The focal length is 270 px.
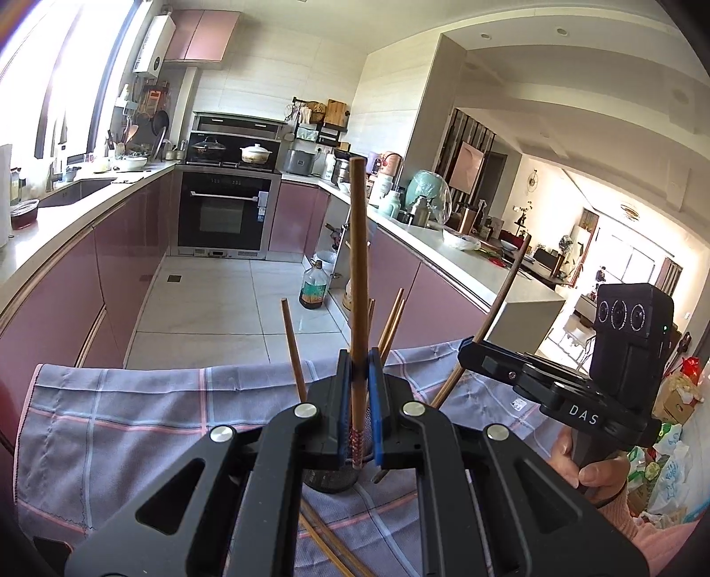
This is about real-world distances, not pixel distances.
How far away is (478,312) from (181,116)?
2.75 metres

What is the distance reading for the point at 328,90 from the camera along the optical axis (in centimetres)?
226.0

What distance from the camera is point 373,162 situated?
1871mm

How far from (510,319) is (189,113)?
9.418 ft

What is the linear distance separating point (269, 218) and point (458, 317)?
1840 millimetres

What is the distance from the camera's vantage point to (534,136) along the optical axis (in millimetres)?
2944

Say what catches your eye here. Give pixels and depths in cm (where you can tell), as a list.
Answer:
- white tiled floor [222,301]: 168.9 cm
- oil bottle [314,290]: 187.8 cm
- dark mesh holder [331,477]
- grey checked cloth [133,420]
- dark wooden chopstick [357,249]
- built-in oven [222,217]: 202.6 cm

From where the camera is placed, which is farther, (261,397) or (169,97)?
(169,97)

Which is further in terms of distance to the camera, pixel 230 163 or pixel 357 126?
pixel 357 126

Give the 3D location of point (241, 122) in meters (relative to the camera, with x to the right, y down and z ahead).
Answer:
(-1.087, -1.537, 2.049)

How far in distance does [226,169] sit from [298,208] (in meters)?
0.72

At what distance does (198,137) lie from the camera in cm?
189.0

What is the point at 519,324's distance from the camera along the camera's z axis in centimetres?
84.0

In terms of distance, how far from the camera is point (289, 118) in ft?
7.41

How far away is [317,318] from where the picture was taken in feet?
6.06

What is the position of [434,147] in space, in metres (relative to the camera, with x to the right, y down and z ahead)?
(0.549, -0.996, 1.722)

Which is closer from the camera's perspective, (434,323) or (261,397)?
(261,397)

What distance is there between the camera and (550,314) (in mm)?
969
